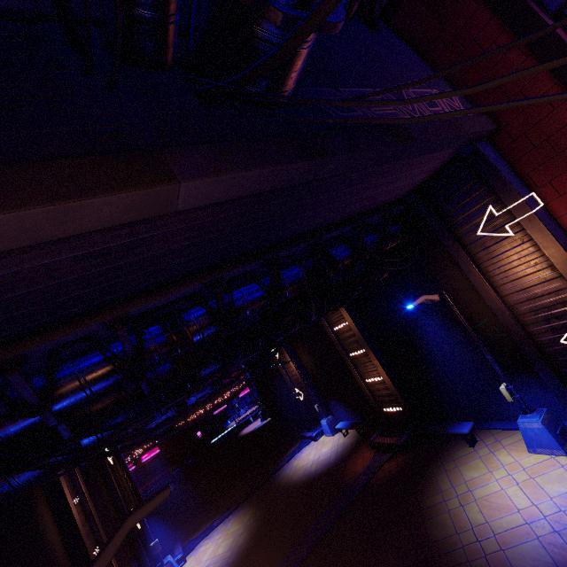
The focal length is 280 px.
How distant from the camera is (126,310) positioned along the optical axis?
508cm

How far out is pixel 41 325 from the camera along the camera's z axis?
431cm

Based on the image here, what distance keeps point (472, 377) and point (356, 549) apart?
25.1 ft

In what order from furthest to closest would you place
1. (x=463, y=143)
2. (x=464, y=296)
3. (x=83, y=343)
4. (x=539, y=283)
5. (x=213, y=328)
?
1. (x=464, y=296)
2. (x=539, y=283)
3. (x=463, y=143)
4. (x=213, y=328)
5. (x=83, y=343)

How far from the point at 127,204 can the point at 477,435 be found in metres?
14.5

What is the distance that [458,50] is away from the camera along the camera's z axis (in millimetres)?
8406

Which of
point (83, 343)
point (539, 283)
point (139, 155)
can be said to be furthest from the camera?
point (539, 283)

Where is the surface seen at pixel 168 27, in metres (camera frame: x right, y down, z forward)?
(-1.49, -3.33, 3.69)

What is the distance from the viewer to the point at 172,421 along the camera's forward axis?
6070mm

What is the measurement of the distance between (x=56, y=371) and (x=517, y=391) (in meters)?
14.1

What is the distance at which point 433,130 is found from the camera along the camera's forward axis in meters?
6.30

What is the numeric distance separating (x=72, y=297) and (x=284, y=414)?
28854mm

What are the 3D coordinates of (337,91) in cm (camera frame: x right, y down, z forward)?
(108, -386, 570)

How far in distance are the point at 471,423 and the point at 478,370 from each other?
2.07 m

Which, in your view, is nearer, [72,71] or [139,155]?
[139,155]

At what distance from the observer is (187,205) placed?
351 cm

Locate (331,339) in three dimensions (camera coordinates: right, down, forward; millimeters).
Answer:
(2863, 3336, 16812)

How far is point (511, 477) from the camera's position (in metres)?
8.87

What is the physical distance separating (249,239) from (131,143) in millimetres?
2811

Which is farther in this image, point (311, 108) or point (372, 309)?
point (372, 309)

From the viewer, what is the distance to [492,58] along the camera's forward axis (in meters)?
7.92

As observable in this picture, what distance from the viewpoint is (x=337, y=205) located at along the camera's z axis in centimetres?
679

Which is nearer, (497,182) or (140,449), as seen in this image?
(497,182)
